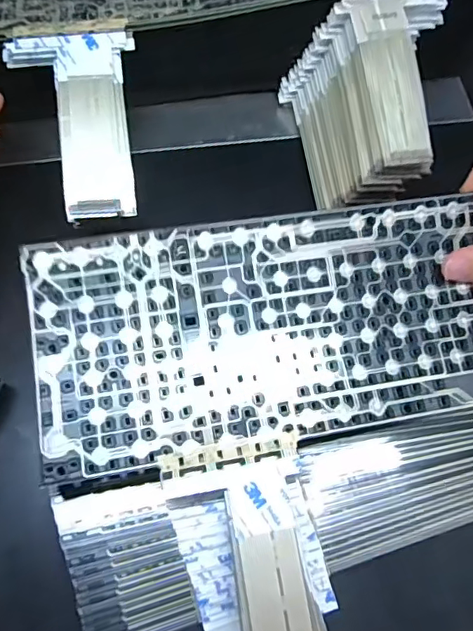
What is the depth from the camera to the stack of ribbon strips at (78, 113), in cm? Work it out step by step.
Edge pixels: (73, 33), (73, 223)
Actual size across the view ≈ 11.5 cm
Apparent size = 223 - 33 = 190 px
Focal length ≈ 530 px
Distance = focal length · actual size / apparent size = 530 · 11.5 / 190 = 32.1 cm
